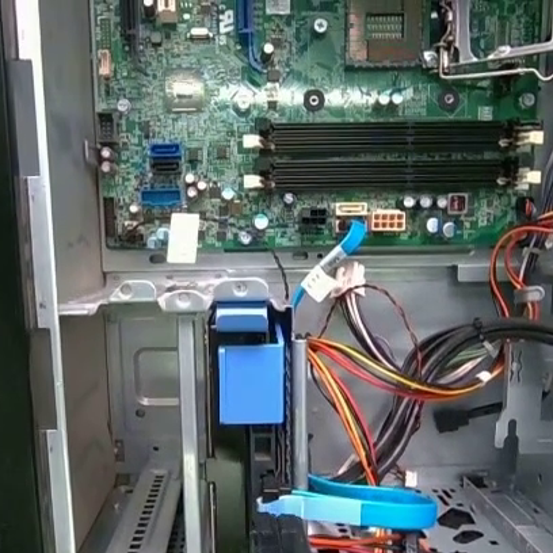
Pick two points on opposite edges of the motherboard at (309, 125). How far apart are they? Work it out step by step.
Physical span ≈ 23.9 cm
Endpoints: (98, 125), (537, 125)
Apparent span = 537 - 98 = 439 px
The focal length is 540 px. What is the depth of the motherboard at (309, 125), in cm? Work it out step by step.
Depth = focal length * physical span / apparent span = 540 * 23.9 / 439 = 29.4 cm
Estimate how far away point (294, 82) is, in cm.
29.6
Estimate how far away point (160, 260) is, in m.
0.316
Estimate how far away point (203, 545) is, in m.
0.190
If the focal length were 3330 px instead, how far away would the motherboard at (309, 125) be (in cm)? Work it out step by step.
Depth = focal length * physical span / apparent span = 3330 * 23.9 / 439 = 181.3 cm
